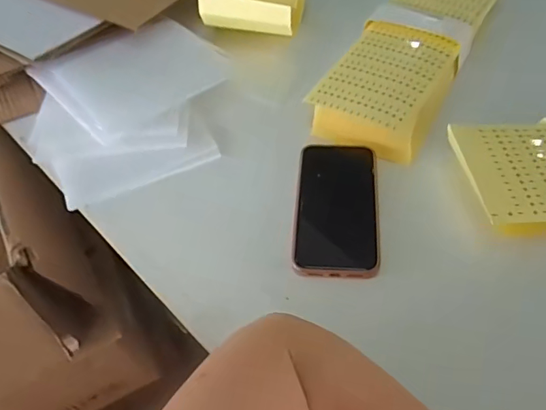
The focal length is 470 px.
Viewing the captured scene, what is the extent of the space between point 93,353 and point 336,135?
55.1cm

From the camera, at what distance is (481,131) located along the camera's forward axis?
0.437 metres

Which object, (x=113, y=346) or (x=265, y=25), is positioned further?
(x=113, y=346)

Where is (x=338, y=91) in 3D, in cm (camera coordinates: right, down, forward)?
(7.1, -12.0, 49.5)

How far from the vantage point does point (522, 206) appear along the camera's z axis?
0.392m

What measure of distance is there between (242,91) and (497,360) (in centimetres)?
38.6

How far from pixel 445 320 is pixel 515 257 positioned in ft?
0.264

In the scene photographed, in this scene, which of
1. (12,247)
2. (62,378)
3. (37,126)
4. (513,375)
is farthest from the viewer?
(62,378)

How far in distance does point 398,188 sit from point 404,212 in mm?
25

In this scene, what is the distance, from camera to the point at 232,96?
1.788 feet

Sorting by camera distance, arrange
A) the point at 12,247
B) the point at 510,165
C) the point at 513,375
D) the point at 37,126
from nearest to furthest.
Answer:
the point at 513,375
the point at 510,165
the point at 37,126
the point at 12,247

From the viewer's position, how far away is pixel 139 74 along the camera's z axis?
0.539 meters

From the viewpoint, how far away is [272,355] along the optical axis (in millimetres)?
264

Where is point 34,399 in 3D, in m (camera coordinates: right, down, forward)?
(-0.359, 0.294, 0.721)

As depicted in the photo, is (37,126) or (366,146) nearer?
(366,146)

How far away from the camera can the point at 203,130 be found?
515 millimetres

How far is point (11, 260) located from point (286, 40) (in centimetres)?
42.8

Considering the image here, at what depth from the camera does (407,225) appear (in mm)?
441

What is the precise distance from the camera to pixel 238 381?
0.237 meters

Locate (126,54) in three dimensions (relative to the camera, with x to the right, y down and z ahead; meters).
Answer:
(-0.167, -0.172, 0.551)

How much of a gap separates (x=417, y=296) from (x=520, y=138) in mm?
184

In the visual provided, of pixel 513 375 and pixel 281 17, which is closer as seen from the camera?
pixel 513 375

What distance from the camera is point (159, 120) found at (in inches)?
20.25
